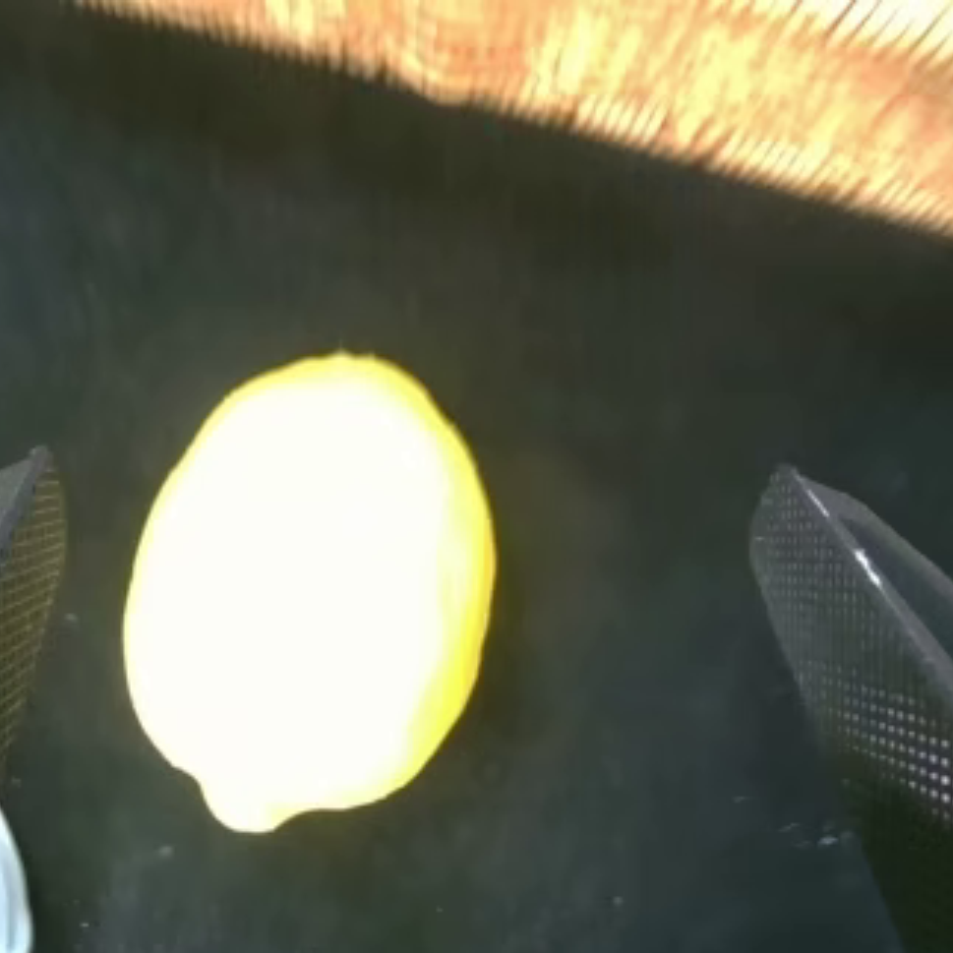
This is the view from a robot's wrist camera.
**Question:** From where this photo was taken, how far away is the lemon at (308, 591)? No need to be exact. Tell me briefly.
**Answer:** Its depth is about 0.16 m.

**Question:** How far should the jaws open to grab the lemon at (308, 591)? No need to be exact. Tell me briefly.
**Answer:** Probably around 0.07 m.

